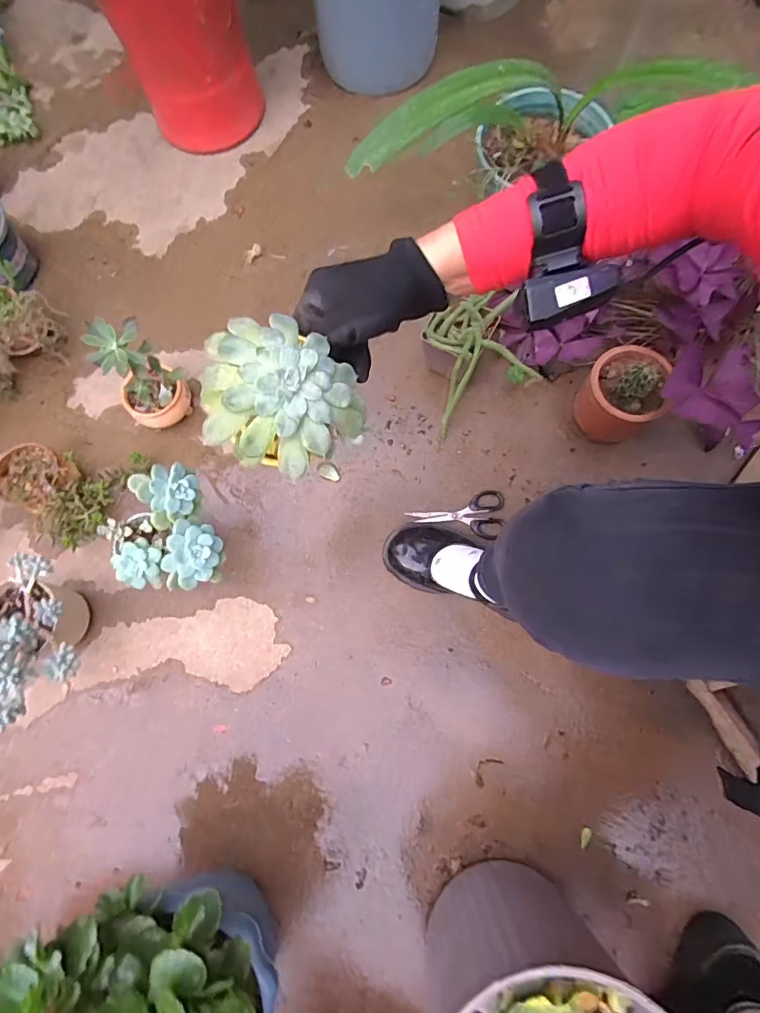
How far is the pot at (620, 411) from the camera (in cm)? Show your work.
Endpoints: (572, 408), (666, 408)
Real size ≈ 14.6 cm
Apparent size = 666 - 572 = 94 px
Focal length ≈ 490 px
Distance from the camera = focal length × real size / apparent size = 490 × 14.6 / 94 = 76.1 cm
